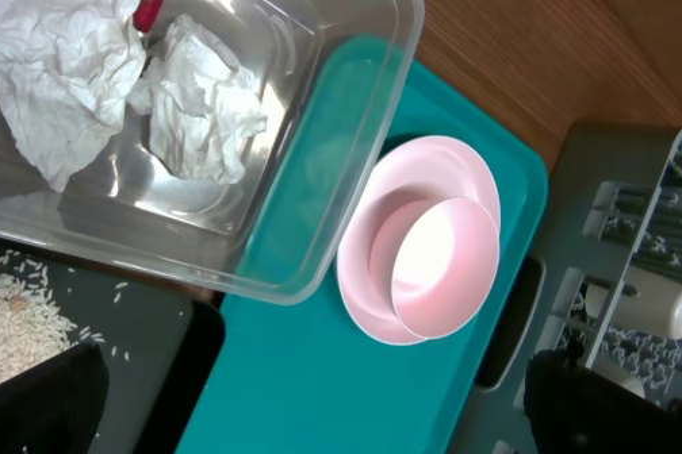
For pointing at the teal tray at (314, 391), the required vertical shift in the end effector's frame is down.
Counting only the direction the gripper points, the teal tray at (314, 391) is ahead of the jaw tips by 201 mm.
